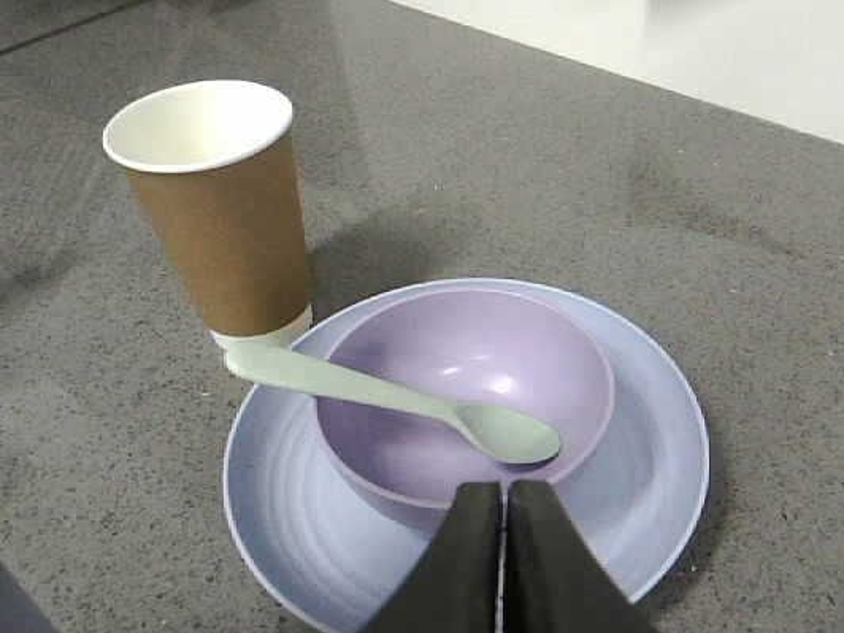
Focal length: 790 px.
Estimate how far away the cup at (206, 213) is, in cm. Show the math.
Physical size ≈ 14.6 cm
Opposite edges: (193, 83), (221, 347)
Size in pixels = √((221 - 193)² + (347 - 83)²) = 265 px
Distance = focal length · physical size / size in pixels = 790 · 14.6 / 265 = 43.5 cm
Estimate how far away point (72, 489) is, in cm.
39.7
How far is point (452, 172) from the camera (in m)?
0.609
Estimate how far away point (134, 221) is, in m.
0.569
